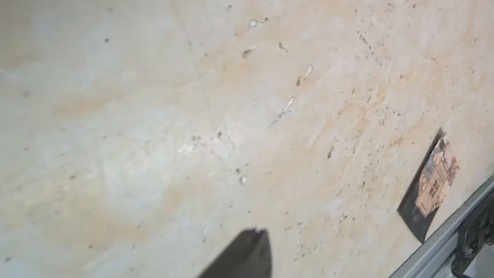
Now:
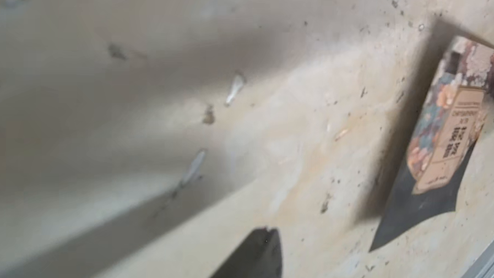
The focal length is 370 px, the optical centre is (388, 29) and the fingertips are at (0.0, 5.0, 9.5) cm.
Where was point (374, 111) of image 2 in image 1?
[356, 104]
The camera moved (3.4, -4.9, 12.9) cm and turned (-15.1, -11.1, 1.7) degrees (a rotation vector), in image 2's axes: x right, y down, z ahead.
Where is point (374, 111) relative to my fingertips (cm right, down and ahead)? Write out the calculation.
Match in image 1: (356, 104)
Lens distortion: small
Corrected for the turn = (356, 104) rotated by (15.1, 11.1, -1.7) degrees = (429, 5)
Parallax in y = 5 - 111 = -106 px
Pixels from centre = 5 - 29 = -24 px
Depth = (focal length * move down - pixels from centre * move ahead) / parallax = (370 * (-4.9) - (-24) * 12.9) / (-106) = (-1813 - (-309.6)) / (-106) = -1503.4 / (-106) = 14.2 cm
Right of the camera: about -0.6 cm
Down from the camera: about 2.9 cm
From the fingertips = (right, down, depth) - fingertips = (-0.6, 2.9, 14.2) - (0.0, 5.0, 9.5) = (-0.6, -2.1, 4.7) cm
Would closing now pinch that exact spot? no
